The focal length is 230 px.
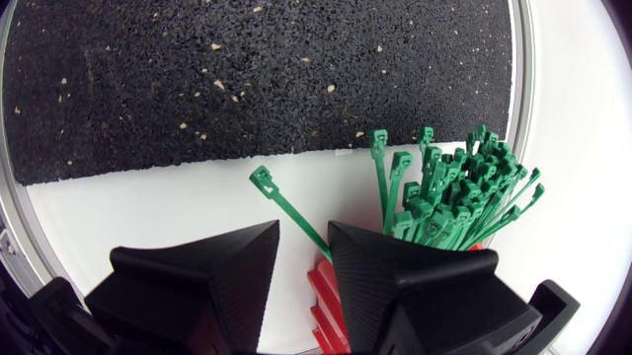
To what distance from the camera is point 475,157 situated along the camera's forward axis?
0.104 metres

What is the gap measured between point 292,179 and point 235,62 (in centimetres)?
8.3

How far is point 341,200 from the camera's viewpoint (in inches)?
6.90

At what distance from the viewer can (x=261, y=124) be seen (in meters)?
0.122

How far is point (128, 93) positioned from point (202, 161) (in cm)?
5.9

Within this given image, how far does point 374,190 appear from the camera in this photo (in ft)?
0.602

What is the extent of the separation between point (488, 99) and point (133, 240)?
1.265 ft

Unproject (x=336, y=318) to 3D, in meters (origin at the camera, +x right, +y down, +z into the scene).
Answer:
(0.023, 0.121, 0.148)

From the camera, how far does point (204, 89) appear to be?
0.103 meters

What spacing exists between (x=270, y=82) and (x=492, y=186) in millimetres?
138

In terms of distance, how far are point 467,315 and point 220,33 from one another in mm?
139

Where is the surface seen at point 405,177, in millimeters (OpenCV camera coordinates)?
(89, 11, 190)

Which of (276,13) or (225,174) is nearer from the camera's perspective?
(276,13)

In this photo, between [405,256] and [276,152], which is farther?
[276,152]

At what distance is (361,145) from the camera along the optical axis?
152 mm

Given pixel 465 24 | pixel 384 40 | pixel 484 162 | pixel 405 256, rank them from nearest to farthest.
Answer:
pixel 405 256
pixel 484 162
pixel 384 40
pixel 465 24

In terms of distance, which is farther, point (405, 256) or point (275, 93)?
point (275, 93)

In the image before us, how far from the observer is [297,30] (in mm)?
108

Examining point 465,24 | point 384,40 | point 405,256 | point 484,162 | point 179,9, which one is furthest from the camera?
point 465,24

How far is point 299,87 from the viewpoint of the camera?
122 mm

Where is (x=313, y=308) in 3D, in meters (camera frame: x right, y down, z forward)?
(0.008, 0.168, 0.228)

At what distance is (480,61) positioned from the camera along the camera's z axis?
0.576 feet
